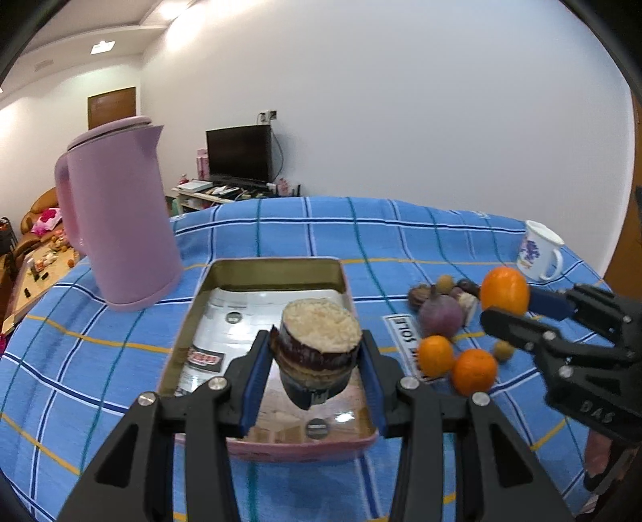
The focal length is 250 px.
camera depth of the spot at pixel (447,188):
1152 mm.
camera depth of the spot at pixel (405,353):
222 mm.
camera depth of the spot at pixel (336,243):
370 mm.
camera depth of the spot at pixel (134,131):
171 mm.
